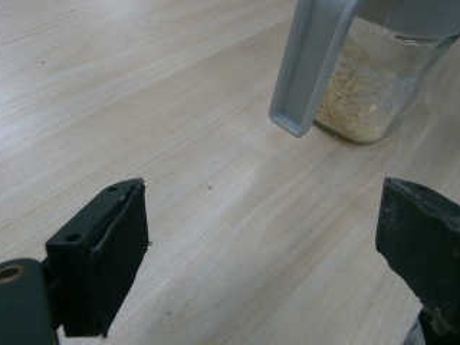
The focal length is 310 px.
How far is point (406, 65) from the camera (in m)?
0.142
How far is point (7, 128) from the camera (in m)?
0.169
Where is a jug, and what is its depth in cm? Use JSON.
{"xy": [350, 75], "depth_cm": 15.4}
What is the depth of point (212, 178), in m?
0.161
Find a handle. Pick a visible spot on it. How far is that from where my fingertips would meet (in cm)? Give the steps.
Where the fingertips would meet: pixel (263, 193), depth ~ 11.4 cm
Handle: pixel (322, 16), depth ~ 11.7 cm
Forward = object depth - fingertip depth = 11.7 - 11.4 = 0.3 cm
Right of the fingertips ~ 2.3 cm
Down from the fingertips ~ -6.6 cm
Total distance = sqrt(forward**2 + right**2 + down**2) = sqrt(0.3**2 + 2.3**2 + (-6.6)**2) = 7.0 cm
